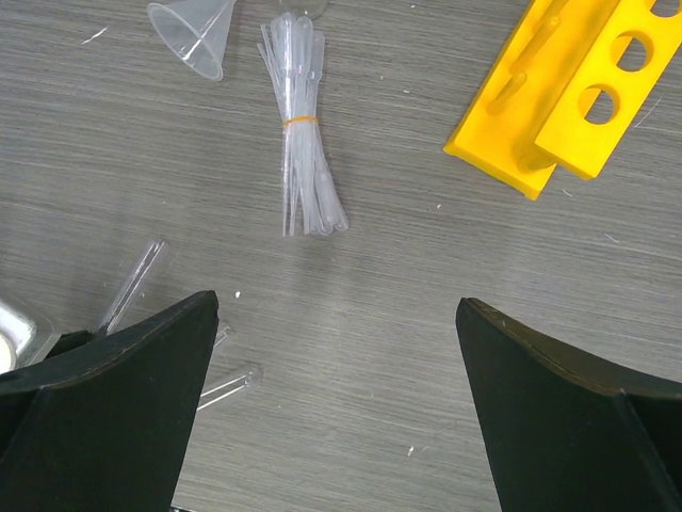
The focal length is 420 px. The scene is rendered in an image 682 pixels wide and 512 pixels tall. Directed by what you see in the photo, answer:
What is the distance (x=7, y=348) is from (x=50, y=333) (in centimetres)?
1.9

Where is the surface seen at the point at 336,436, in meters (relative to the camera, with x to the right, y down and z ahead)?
(-0.005, 0.146, 0.335)

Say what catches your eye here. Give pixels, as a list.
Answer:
- clear funnel (197, 32)
- yellow holed rack (565, 85)

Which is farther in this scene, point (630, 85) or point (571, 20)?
point (571, 20)

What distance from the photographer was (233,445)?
342mm

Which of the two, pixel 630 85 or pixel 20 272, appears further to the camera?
pixel 20 272

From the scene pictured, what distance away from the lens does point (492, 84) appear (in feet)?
0.98

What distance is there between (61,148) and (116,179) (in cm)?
5.5

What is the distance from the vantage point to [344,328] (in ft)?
1.08

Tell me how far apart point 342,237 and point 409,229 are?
2.06 inches

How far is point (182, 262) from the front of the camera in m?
0.34

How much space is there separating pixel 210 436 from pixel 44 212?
233 millimetres

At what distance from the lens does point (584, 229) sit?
311 mm

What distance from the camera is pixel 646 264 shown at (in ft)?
1.01

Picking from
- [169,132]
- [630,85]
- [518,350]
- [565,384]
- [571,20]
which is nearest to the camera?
[565,384]

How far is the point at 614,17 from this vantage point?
219 millimetres

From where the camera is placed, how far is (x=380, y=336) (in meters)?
0.33

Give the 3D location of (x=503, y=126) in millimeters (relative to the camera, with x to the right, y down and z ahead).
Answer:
(116, -93, 298)
